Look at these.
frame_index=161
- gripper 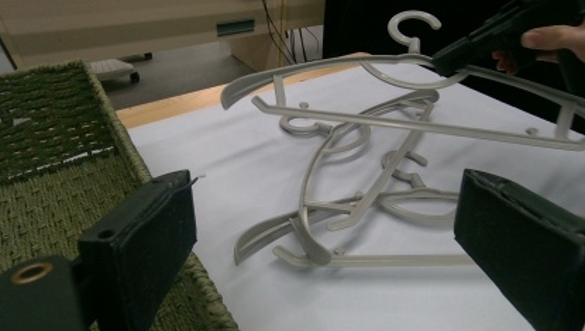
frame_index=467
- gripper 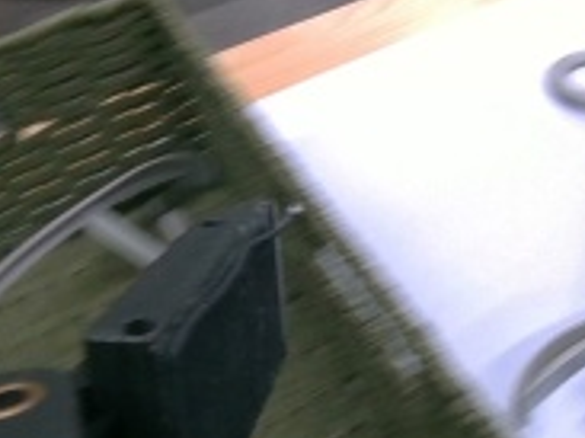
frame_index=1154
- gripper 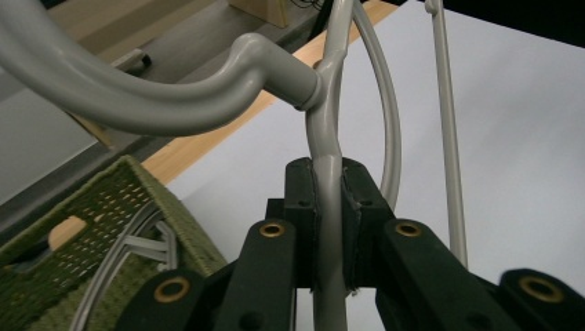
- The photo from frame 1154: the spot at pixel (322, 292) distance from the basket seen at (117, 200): 35.3 centimeters
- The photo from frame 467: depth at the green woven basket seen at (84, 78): 35.6 centimeters
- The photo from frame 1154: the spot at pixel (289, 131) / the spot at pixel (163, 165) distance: 21.7 centimeters
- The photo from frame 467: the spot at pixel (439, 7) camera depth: 53.5 centimeters
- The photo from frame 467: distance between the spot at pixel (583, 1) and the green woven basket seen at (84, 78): 35.2 centimeters
